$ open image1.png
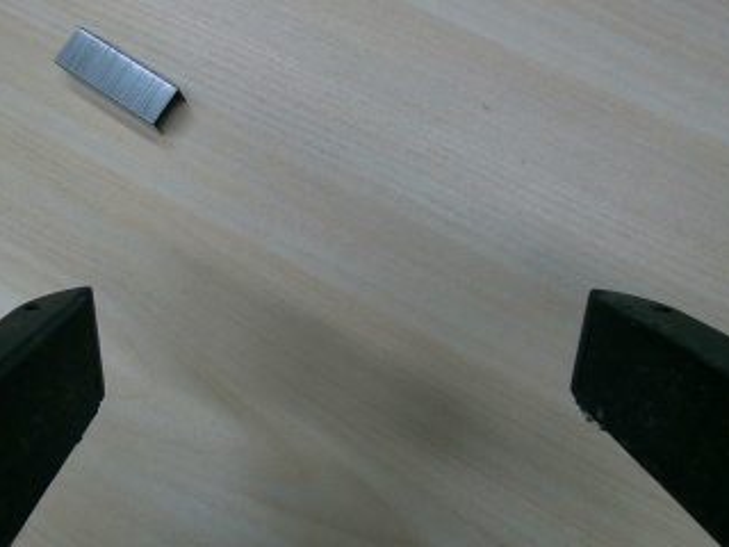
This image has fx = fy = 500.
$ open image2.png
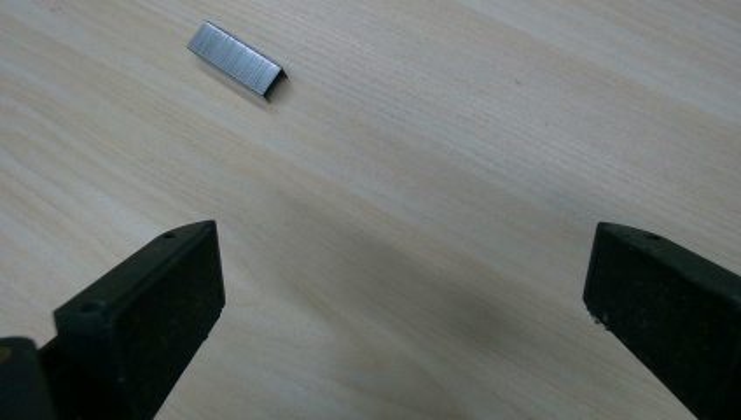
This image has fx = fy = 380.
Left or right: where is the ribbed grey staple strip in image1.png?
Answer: left
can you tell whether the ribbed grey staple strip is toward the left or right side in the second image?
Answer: left
